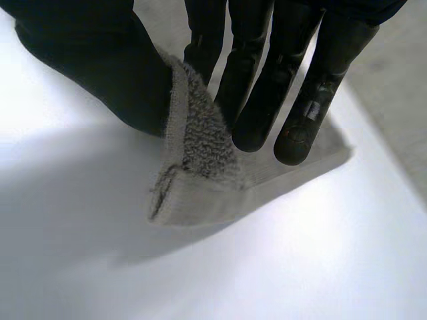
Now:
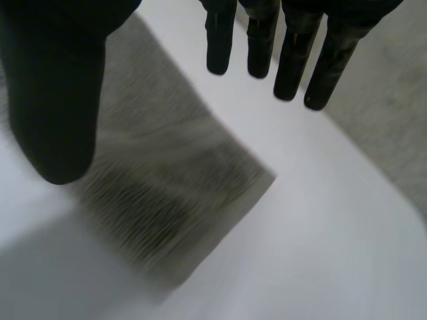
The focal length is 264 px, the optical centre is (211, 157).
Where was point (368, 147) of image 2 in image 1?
[418, 180]
